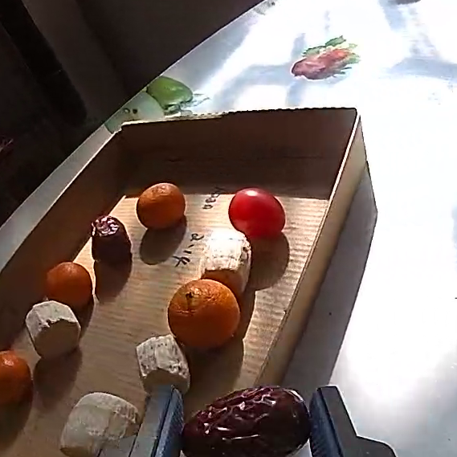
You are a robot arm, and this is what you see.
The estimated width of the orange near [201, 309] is thirty-four millimetres.
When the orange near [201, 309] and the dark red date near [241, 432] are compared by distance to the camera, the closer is the dark red date.
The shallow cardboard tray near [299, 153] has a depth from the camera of three hundred twenty-three millimetres.
